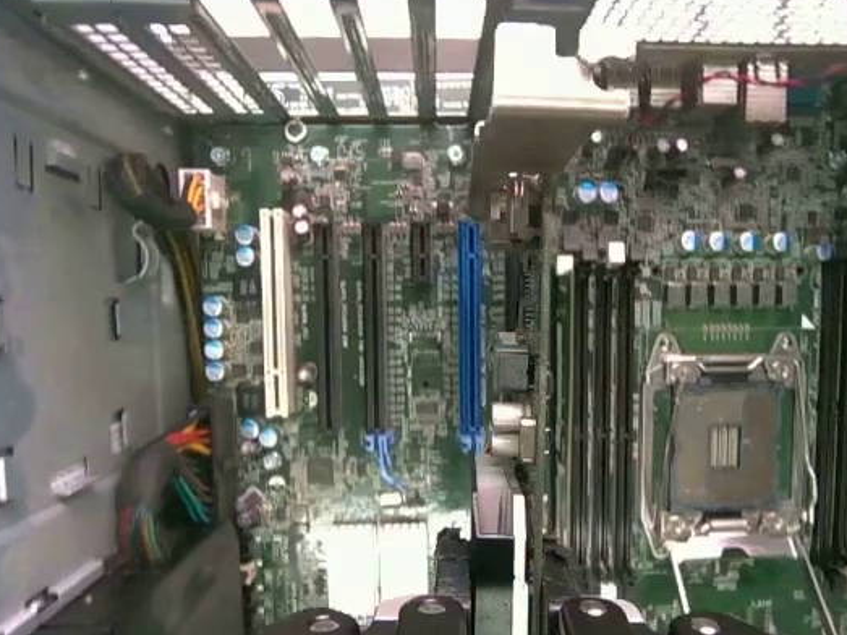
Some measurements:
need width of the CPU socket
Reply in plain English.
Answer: 0.077 m, roughly.
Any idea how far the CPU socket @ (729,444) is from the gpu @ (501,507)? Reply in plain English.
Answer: 0.189 m
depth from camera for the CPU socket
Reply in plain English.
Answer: Roughly 0.290 m from the viewpoint.
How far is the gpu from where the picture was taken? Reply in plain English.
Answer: Depth: 0.137 m.
